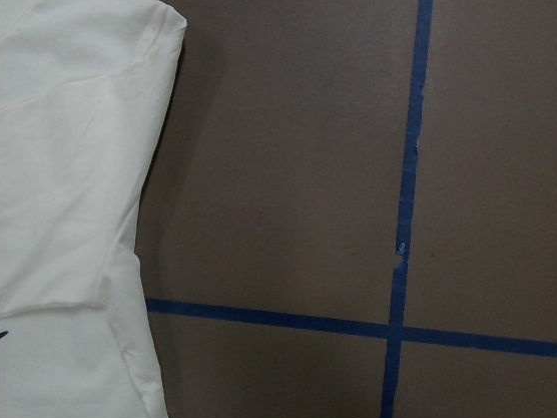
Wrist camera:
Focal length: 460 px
Operator: distance from the surface at (x=152, y=372) to the surface at (x=352, y=318) in cm?
Robot: 15.0
Operator: Depth of the surface at (x=310, y=223) from the viewer in cm?
Robot: 33.9
Operator: Say the depth of the surface at (x=198, y=110). I need it in cm.
Robot: 34.6
